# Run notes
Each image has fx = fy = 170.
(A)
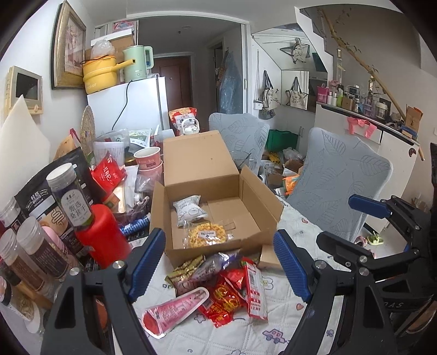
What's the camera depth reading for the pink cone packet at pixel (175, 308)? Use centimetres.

23.7

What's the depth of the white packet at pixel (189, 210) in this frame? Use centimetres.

44.4

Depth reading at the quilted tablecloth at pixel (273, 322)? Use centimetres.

22.1

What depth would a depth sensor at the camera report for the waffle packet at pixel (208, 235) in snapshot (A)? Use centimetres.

38.2

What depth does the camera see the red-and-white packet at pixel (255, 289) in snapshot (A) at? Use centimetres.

25.9

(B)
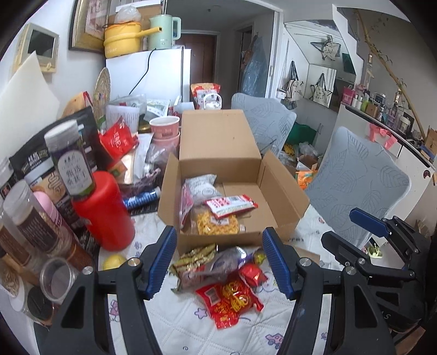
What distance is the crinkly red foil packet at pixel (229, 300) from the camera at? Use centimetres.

22.9

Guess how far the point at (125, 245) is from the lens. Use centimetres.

30.3

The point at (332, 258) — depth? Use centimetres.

29.7

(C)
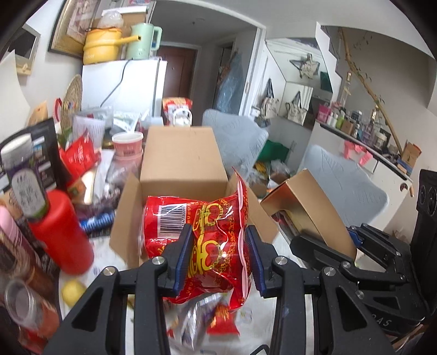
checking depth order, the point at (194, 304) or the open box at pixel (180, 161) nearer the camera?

point at (194, 304)

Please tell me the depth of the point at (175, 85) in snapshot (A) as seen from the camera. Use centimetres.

325.8

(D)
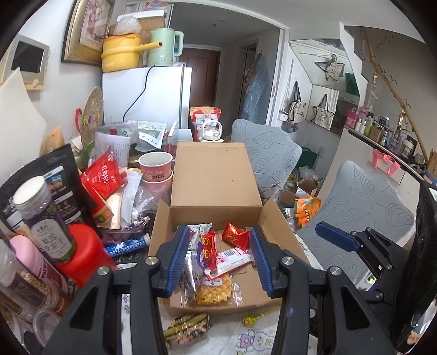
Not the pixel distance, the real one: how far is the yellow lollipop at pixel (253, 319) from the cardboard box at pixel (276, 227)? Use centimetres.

20.6

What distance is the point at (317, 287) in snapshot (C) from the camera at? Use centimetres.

6.0

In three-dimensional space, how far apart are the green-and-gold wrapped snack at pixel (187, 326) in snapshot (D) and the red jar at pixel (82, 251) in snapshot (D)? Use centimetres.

20.1

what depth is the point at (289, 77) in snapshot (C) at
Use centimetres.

183.3

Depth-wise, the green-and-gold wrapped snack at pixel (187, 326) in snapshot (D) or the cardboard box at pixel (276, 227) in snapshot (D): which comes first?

green-and-gold wrapped snack

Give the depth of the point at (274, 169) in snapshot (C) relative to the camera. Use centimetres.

200.2

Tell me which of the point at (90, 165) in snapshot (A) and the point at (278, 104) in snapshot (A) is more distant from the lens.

point at (278, 104) in snapshot (A)

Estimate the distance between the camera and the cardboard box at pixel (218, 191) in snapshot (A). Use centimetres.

52.8

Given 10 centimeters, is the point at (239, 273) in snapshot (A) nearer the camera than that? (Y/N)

N

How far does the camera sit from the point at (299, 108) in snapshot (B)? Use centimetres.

195.2

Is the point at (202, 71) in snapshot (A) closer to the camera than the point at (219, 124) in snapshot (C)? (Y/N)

N

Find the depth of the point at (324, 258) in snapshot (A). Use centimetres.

31.8

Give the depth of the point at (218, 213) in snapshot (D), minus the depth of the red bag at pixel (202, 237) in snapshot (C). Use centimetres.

30.4

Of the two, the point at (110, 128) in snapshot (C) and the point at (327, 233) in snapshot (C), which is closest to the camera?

point at (327, 233) in snapshot (C)

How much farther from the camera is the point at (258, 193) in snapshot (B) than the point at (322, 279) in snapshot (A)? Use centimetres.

41.3

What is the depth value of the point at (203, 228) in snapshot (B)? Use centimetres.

33.6

